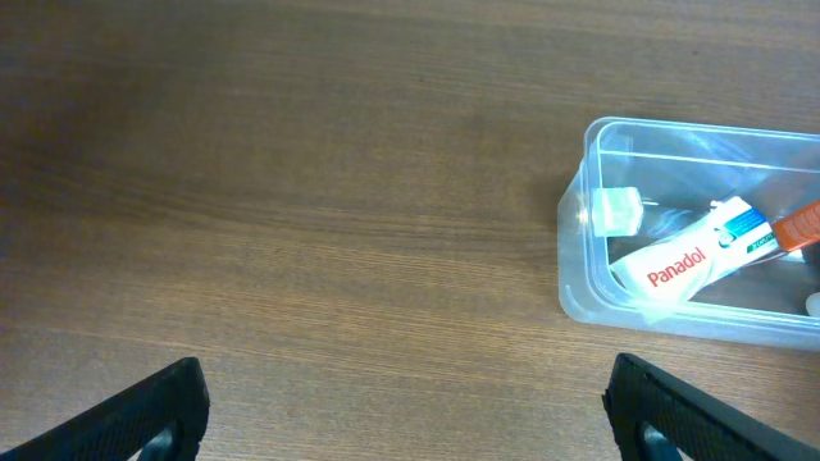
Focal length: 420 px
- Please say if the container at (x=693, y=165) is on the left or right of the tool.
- Right.
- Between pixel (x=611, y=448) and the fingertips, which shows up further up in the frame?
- The fingertips.
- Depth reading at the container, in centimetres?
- 31.2 cm.
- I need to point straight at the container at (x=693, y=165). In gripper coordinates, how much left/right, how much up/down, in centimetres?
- Right 21.4 cm; down 2.0 cm.
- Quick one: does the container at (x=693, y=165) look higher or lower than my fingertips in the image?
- Higher.
